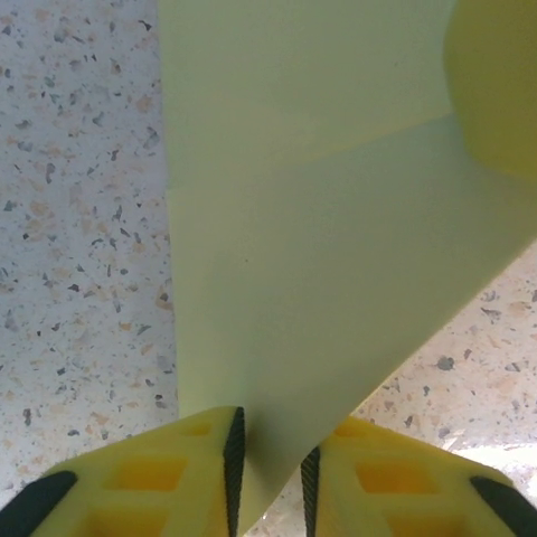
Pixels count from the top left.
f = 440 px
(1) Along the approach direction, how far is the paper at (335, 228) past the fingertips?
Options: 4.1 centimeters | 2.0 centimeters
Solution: 2.0 centimeters
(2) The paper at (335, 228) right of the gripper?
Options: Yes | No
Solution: Yes
